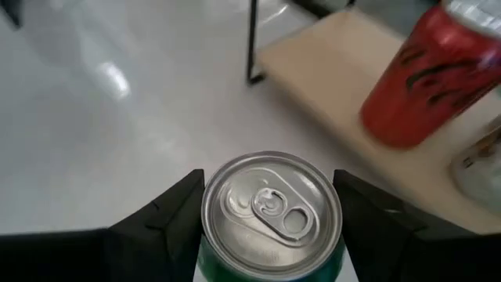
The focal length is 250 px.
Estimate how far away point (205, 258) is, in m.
0.084
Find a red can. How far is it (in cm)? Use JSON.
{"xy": [430, 78], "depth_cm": 18.2}
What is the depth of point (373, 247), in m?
0.073
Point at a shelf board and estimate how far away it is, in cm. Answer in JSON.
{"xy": [329, 63], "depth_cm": 31.9}
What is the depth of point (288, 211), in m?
0.089
